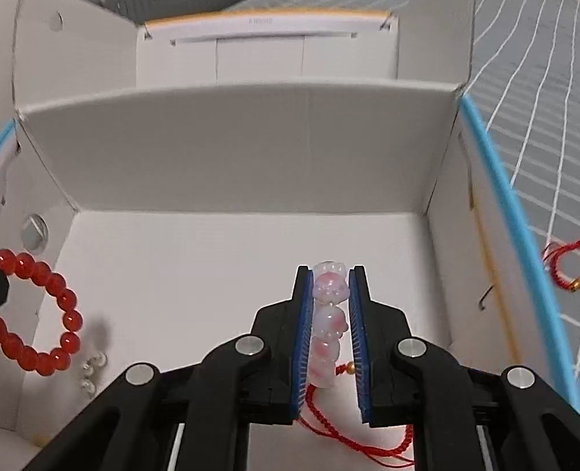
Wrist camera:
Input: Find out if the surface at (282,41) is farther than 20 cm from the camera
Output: yes
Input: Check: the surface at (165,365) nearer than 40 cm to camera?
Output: yes
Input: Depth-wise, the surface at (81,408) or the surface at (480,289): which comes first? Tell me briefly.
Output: The surface at (480,289) is closer to the camera.
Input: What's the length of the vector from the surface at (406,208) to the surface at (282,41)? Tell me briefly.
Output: Straight line: 26.3 cm.
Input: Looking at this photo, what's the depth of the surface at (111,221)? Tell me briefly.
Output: Depth: 29.5 cm.
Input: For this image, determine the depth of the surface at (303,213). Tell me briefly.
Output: Somewhere near 28.3 cm.
